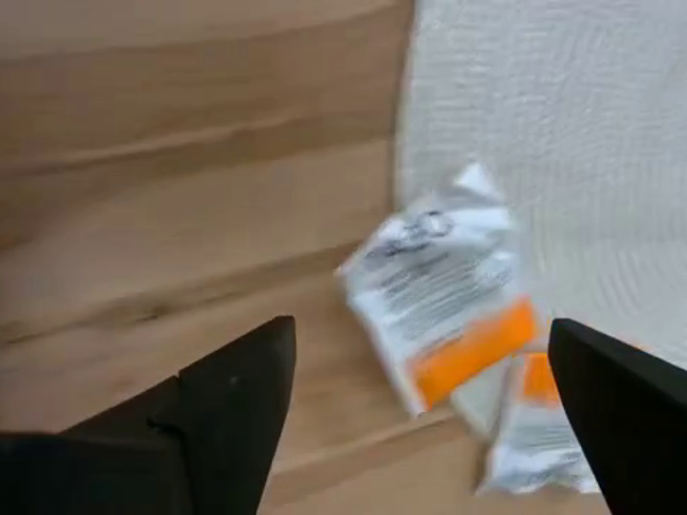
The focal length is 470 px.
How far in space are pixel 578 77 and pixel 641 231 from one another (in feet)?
0.237

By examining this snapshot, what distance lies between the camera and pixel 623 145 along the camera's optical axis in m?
0.163

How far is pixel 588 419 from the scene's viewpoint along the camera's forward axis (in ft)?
0.272

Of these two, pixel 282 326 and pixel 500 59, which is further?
pixel 500 59

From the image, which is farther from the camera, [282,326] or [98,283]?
[98,283]

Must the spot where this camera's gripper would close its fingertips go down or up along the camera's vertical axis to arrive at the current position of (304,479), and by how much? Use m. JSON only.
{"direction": "down", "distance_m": 0.069}

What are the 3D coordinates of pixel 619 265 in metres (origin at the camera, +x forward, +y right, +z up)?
(0.183, 0.115, -0.003)

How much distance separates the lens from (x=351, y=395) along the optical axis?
17.6 centimetres

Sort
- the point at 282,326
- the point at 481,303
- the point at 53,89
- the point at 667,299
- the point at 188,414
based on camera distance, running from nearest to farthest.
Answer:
the point at 188,414 < the point at 282,326 < the point at 53,89 < the point at 481,303 < the point at 667,299

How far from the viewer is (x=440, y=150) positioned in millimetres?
149

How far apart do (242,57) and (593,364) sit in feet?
0.376

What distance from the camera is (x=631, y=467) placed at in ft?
0.234

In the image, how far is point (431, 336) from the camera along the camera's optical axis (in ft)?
0.551

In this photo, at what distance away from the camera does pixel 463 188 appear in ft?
0.508

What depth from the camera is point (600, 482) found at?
3.16 inches

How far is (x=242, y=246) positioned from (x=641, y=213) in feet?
0.509

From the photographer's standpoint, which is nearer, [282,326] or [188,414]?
[188,414]

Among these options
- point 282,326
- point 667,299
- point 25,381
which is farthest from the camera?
point 667,299

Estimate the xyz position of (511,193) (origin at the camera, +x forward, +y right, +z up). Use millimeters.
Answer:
(160, 60, 23)

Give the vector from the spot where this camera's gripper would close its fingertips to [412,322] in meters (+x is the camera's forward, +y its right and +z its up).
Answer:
(0.055, 0.004, -0.003)

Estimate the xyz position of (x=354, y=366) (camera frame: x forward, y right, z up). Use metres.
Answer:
(0.172, 0.004, -0.041)

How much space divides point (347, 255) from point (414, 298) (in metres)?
0.028

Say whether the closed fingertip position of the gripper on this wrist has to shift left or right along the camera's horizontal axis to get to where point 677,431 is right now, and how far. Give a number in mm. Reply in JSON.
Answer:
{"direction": "right", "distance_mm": 27}

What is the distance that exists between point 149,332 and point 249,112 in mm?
75

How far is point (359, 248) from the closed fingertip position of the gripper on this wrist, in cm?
5.5

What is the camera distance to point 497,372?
18.8 cm

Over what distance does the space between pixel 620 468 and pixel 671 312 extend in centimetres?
16.4
